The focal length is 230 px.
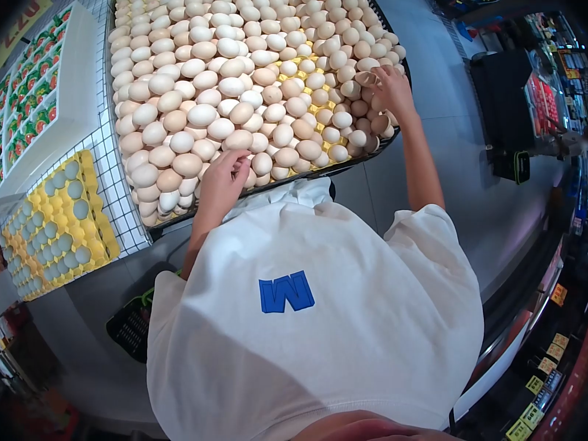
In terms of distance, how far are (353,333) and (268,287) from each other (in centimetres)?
10.2

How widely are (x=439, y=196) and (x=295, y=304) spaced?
335mm

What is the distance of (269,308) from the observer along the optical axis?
20.8cm

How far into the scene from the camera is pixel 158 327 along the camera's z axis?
0.21 m

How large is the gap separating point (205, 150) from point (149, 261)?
1151 mm

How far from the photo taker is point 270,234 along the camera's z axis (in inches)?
13.12

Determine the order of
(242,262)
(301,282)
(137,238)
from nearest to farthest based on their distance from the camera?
(301,282) < (242,262) < (137,238)

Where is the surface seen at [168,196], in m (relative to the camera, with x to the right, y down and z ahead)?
(-0.248, -0.048, 0.395)

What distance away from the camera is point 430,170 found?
36.5 cm

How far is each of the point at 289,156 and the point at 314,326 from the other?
1.186 feet

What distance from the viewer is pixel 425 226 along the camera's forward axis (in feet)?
0.99

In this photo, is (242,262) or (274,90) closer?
(242,262)

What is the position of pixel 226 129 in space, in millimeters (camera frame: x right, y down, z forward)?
(-130, -177, 396)

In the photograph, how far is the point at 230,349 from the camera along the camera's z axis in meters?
0.17

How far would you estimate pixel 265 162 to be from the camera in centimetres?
45.3

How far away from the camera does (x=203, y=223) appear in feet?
1.11

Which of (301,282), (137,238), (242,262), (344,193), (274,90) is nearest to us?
(301,282)

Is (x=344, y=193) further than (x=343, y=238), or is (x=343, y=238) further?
(x=344, y=193)

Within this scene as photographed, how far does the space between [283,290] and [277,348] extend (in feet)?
0.22

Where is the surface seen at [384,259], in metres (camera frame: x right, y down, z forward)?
(0.098, 0.042, 0.227)

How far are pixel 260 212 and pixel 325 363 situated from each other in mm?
259

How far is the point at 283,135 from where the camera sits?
45.4 cm
